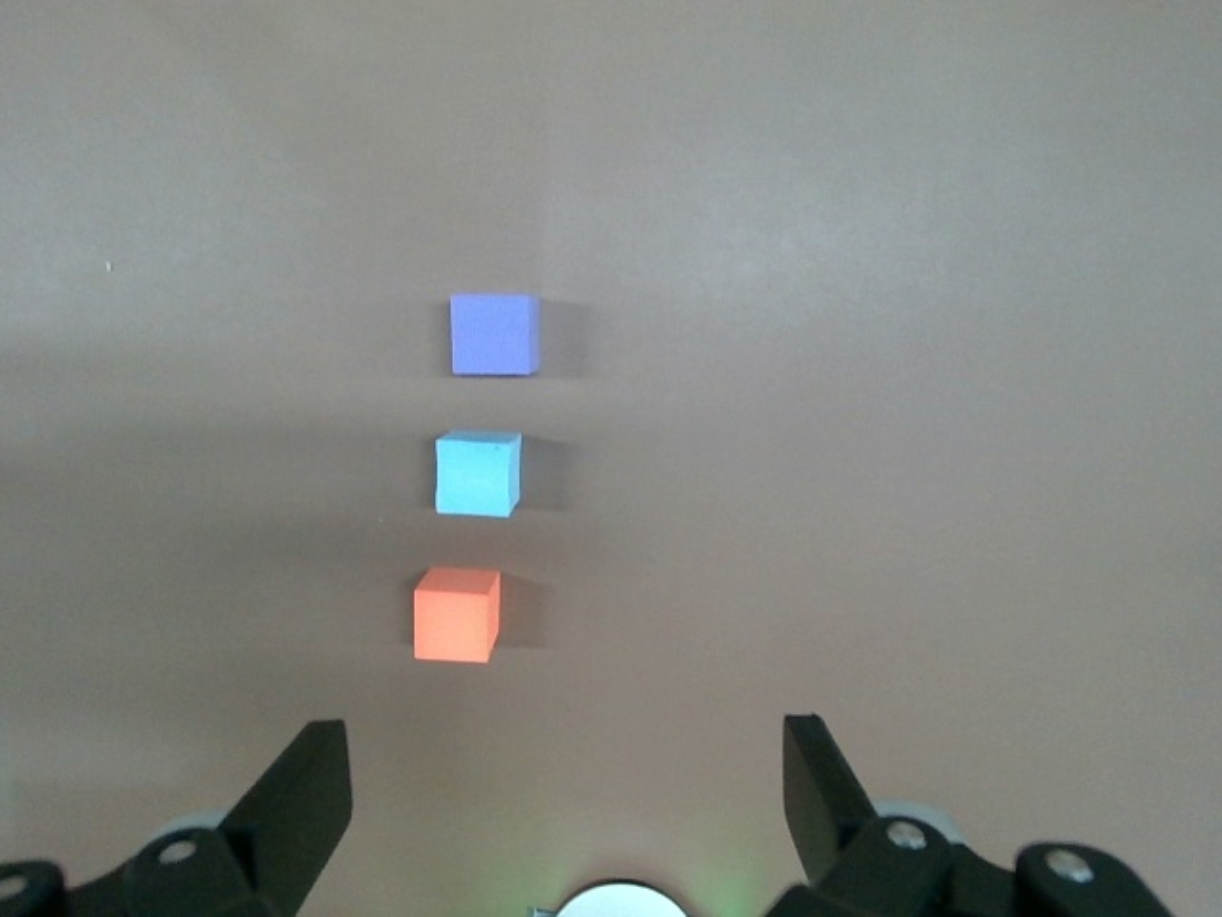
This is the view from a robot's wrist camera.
> If the photo is rotated 90 degrees clockwise, which ends up farther left: the purple block at pixel (493, 335) or the blue block at pixel (474, 476)? Return JSON.
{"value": "the blue block"}
> With a dark bar growing down from the image's top, would the blue block at pixel (474, 476) stay uncovered longer than the purple block at pixel (493, 335)? Return JSON.
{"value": "yes"}
